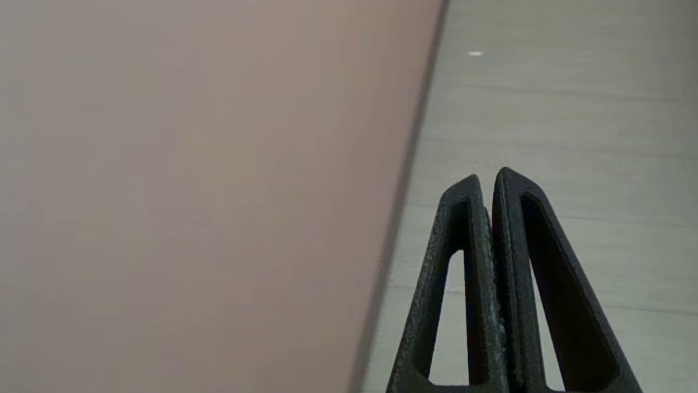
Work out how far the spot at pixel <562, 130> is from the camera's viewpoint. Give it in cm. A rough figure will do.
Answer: About 130 centimeters
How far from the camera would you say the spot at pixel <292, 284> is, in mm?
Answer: About 638 millimeters
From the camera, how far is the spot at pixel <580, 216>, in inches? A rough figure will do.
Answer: About 44 inches
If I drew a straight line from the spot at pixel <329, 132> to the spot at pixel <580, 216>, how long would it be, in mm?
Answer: About 614 millimeters
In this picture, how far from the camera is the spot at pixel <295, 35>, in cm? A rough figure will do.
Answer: About 59 centimeters
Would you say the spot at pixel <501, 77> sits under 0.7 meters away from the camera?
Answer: No
